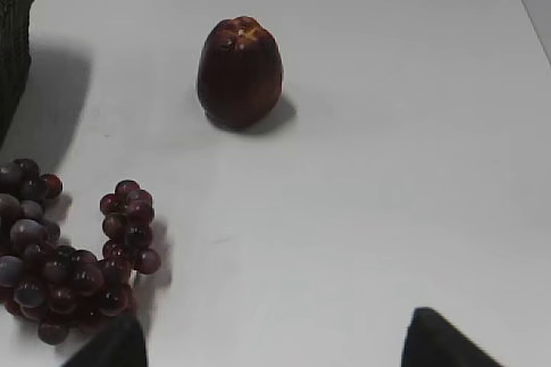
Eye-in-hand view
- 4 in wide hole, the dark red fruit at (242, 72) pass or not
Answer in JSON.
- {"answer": true}
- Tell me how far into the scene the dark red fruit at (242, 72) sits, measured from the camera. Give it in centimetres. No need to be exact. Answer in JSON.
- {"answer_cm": 40}
